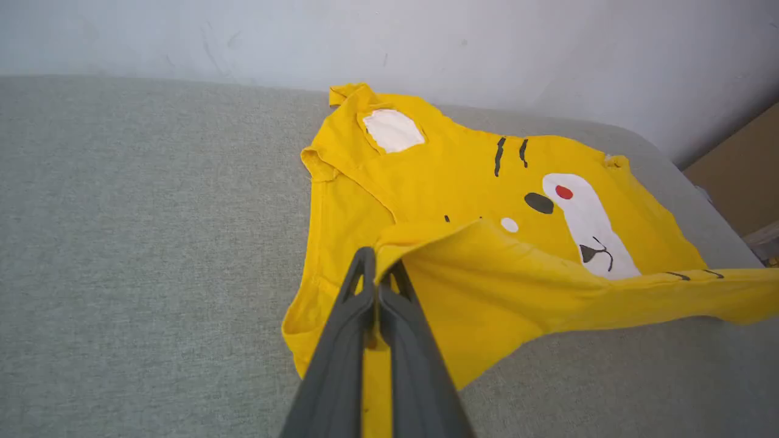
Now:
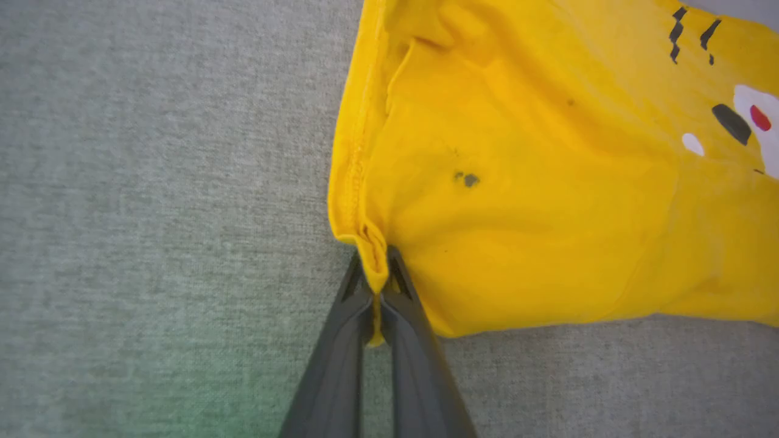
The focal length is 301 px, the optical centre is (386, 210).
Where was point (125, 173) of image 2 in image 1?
[208, 301]
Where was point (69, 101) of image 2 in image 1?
[174, 271]
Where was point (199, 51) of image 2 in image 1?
[233, 235]
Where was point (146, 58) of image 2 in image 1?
[207, 243]
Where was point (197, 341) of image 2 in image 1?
[252, 375]
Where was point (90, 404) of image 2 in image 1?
[204, 415]
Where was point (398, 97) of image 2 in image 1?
[334, 239]
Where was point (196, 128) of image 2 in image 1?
[238, 273]
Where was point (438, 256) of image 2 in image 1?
hidden
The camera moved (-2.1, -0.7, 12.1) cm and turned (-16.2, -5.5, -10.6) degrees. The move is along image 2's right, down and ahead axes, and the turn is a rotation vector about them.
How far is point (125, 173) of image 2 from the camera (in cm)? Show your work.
In image 1: (208, 301)
Lens distortion: too large to triangulate
Depth by eye: about 9.0 cm
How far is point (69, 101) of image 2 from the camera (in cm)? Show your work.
In image 1: (174, 271)
Lens distortion: too large to triangulate
Depth by eye: about 9.2 cm
